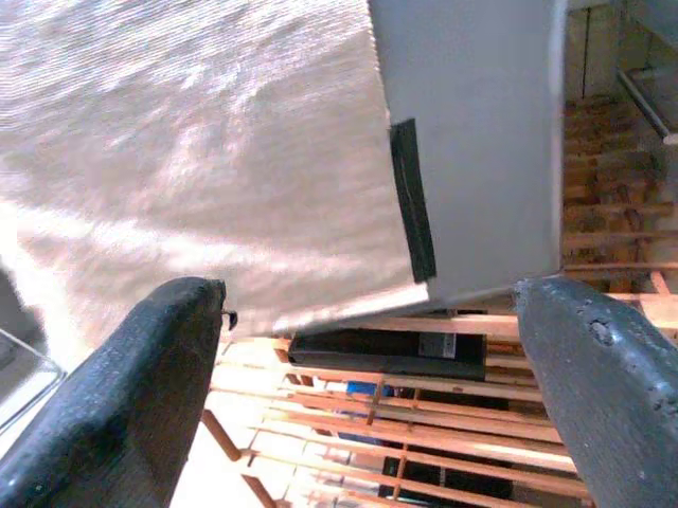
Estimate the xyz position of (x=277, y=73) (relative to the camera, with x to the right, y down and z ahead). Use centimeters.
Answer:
(-2.8, -7.8, 18.7)

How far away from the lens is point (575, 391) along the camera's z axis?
7.6 centimetres

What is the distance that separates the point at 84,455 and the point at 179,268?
21.2cm

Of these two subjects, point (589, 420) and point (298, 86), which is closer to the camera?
point (589, 420)

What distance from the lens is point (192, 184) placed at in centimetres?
22.3

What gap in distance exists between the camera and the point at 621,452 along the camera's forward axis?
0.212 feet

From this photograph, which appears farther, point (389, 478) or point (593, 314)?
point (389, 478)

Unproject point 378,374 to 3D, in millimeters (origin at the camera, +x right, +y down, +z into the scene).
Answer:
(49, 161, 562)

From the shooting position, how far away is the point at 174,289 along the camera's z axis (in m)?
0.083

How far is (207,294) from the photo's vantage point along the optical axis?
89 millimetres

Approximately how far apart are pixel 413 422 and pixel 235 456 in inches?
15.22

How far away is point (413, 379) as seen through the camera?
536 millimetres

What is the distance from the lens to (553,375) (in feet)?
0.277

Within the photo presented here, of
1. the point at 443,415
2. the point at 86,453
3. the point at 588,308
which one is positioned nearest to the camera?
the point at 86,453

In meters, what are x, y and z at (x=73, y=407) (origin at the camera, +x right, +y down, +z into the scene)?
(-0.035, 0.021, 0.056)

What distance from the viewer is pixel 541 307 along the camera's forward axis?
0.088 metres

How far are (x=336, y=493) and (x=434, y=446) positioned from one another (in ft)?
1.118

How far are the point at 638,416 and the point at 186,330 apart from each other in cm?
7.2

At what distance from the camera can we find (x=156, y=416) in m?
0.065

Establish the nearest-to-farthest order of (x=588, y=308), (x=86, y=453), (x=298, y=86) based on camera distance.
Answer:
1. (x=86, y=453)
2. (x=588, y=308)
3. (x=298, y=86)

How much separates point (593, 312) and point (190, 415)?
0.074 m

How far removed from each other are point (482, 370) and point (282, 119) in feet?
1.367
